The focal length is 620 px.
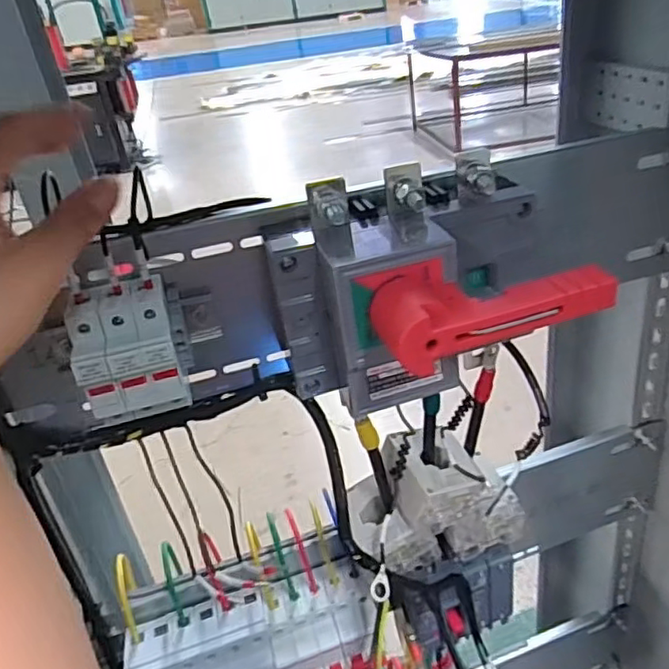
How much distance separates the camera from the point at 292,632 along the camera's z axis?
0.529m

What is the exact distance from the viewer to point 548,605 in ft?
3.165

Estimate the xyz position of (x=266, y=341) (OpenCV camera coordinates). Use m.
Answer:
(-0.048, 0.004, 0.453)

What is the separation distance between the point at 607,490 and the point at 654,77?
1.388 feet

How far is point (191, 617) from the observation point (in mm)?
529

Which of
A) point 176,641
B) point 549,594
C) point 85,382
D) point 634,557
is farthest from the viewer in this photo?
point 549,594

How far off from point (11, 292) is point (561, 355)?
64.7 centimetres

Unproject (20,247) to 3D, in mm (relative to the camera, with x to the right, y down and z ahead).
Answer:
(-141, -40, 295)

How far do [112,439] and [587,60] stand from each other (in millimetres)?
539

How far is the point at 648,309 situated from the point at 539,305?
27.6 centimetres

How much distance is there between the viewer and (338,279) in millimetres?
347

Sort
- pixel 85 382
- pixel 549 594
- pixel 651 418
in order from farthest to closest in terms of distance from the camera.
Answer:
1. pixel 549 594
2. pixel 651 418
3. pixel 85 382

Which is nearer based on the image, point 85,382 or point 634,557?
point 85,382

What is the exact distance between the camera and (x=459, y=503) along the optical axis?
0.480 metres

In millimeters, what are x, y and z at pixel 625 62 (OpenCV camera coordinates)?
(264, -247, 528)

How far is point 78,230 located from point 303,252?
0.123 m

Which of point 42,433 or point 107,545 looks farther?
point 107,545

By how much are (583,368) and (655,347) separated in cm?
18.5

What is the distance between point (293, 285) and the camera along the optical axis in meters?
0.386

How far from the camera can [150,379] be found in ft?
1.235

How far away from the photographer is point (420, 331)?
31.8 centimetres

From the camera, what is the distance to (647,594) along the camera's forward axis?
750mm

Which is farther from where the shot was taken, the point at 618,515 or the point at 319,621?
the point at 618,515
